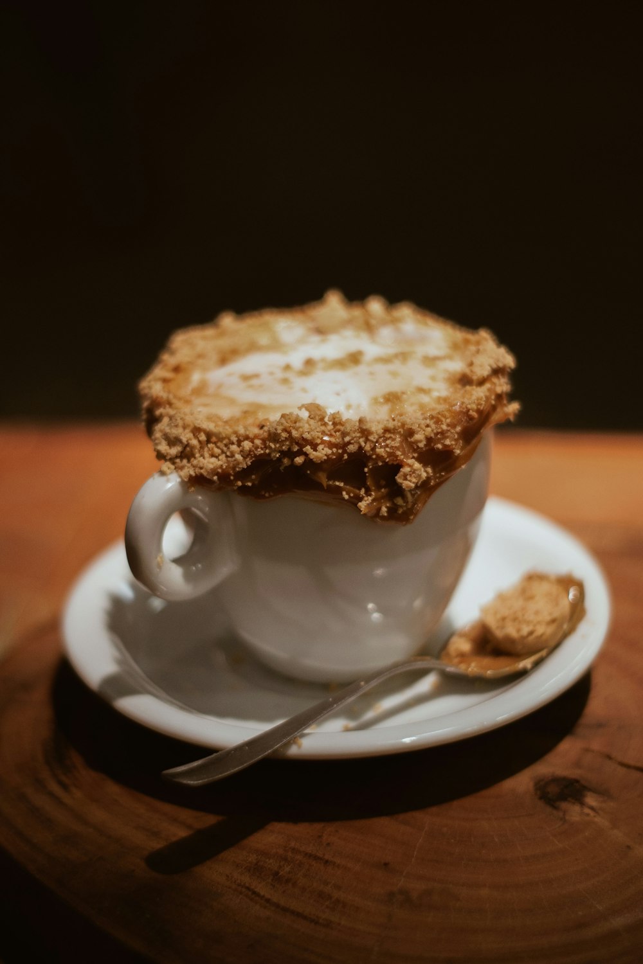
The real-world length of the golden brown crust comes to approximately 0.092 metres.
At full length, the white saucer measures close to 0.144 metres.
